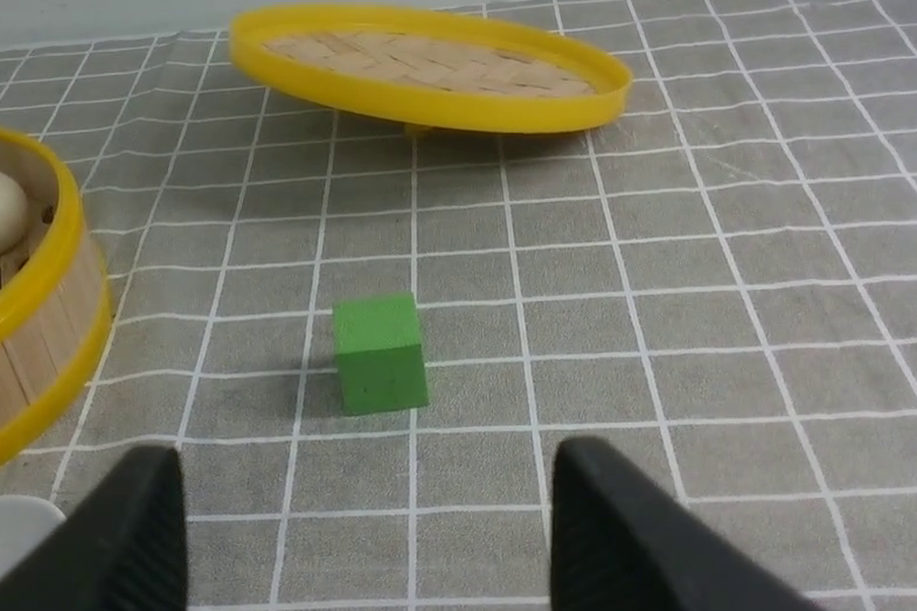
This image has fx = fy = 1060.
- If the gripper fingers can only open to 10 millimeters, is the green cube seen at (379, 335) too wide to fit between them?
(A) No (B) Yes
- (B) Yes
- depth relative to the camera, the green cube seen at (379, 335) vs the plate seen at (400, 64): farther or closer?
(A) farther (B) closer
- (B) closer
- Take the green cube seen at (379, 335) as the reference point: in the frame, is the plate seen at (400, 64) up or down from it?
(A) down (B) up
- (B) up
